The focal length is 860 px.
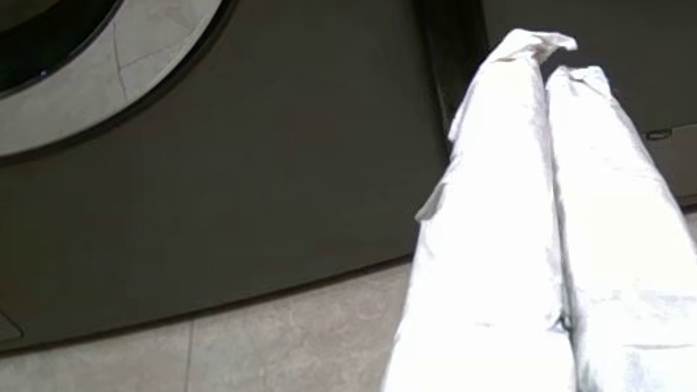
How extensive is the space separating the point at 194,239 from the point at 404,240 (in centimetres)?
21.7

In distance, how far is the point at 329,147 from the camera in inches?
31.81

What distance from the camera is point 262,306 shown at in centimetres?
98.6

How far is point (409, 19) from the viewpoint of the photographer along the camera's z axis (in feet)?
2.384

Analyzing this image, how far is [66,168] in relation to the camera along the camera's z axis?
30.98 inches

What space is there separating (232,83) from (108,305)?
1.099 feet

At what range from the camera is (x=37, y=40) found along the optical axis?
687 mm

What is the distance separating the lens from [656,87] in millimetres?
762

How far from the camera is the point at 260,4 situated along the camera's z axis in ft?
2.215

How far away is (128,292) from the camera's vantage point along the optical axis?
0.933 m

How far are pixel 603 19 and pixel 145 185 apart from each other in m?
0.434

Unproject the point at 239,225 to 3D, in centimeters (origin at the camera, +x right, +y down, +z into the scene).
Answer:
(-10.4, 2.6, 87.1)

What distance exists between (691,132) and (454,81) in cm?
24.0

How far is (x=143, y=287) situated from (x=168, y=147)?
8.12 inches

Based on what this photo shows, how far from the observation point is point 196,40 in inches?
26.96

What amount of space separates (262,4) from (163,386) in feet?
1.525

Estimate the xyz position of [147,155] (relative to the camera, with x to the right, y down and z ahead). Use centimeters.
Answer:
(-17.4, -3.8, 78.4)

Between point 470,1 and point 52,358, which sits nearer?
point 470,1

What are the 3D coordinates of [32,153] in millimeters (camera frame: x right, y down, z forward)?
(-263, -38, 763)
